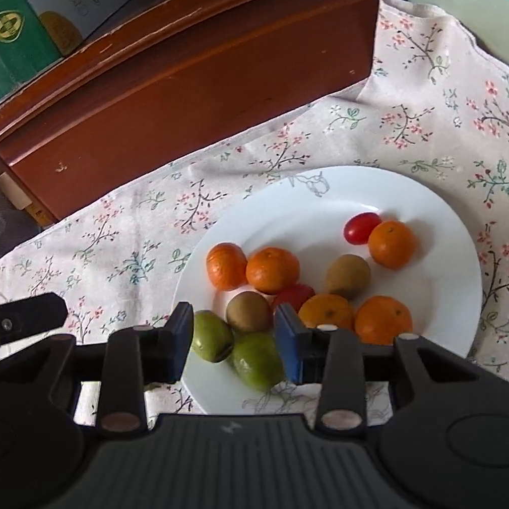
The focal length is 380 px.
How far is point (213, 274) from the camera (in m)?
0.251
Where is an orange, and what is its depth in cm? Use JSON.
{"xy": [382, 317], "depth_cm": 17.7}
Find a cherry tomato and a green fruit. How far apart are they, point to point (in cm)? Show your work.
Cherry tomato: pixel (360, 227), depth ≈ 23.3 cm
Green fruit: pixel (211, 342), depth ≈ 21.3 cm
Offset across the image ≈ 11.7 cm
Depth offset = 23.3 - 21.3 = 2.0 cm
Straight-line distance = √(offset across the image² + depth offset²) = √(11.7² + 2.0²) = 11.9 cm
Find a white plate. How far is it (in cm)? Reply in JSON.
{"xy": [301, 213], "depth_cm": 27.9}
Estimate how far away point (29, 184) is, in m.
0.391
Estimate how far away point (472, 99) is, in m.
0.217
